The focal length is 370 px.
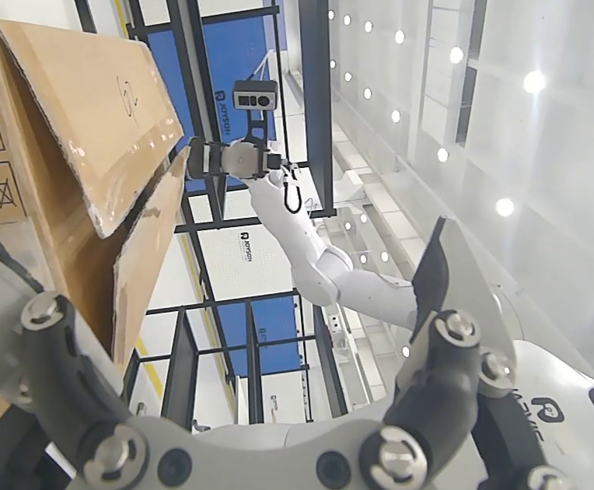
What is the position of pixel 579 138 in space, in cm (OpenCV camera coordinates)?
(311.1, -117.2, 419.4)

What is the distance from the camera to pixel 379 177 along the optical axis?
6.53 m

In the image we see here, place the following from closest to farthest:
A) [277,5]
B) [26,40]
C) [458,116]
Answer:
[26,40] → [277,5] → [458,116]

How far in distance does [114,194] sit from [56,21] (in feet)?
1.56

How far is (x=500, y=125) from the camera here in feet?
15.94

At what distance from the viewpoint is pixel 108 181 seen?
0.21 meters

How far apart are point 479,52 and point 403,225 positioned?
106.51 inches

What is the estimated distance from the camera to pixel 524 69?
4366 mm

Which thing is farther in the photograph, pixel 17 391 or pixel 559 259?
pixel 559 259

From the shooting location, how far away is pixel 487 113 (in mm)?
4957

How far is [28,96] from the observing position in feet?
0.55

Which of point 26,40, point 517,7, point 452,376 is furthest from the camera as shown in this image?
point 517,7

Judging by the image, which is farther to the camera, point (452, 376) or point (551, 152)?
point (551, 152)

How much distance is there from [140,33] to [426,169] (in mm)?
4612

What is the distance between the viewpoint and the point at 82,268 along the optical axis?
222 millimetres

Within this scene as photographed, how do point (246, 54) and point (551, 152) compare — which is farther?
point (551, 152)

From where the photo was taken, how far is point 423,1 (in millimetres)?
4737

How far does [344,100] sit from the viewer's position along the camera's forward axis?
6582 millimetres

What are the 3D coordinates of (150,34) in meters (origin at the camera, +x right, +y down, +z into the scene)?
(-1.120, -1.616, 2.599)

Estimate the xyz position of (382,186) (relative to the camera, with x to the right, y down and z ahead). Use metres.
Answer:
(1.467, -1.010, 6.495)

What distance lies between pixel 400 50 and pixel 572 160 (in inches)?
107.24

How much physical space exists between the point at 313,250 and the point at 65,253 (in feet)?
1.77

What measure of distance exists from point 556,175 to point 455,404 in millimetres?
5481
